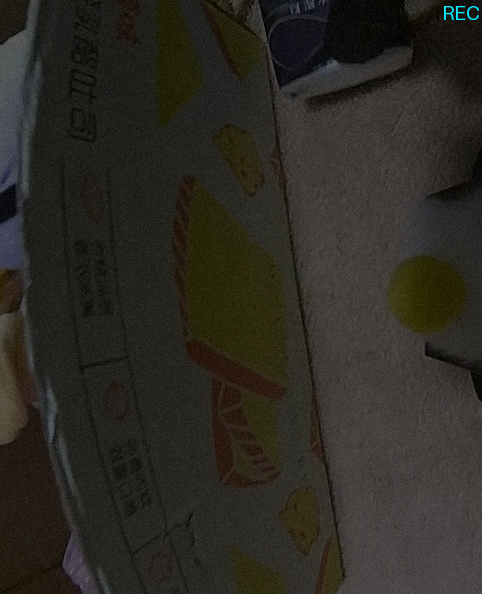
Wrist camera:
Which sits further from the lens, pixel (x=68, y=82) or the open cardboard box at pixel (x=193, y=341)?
The open cardboard box at pixel (x=193, y=341)
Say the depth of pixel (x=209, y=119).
Roughly 13.0cm
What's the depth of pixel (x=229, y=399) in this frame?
Roughly 12.2cm
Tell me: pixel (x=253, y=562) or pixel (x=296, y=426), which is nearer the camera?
Pixel (x=253, y=562)
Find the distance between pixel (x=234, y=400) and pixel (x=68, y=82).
Roughly 9.2cm
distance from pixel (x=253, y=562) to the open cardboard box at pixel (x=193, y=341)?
Roughly 6.9cm
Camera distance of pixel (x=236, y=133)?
Roughly 14.2cm
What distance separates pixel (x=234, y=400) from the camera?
Roughly 12.3cm
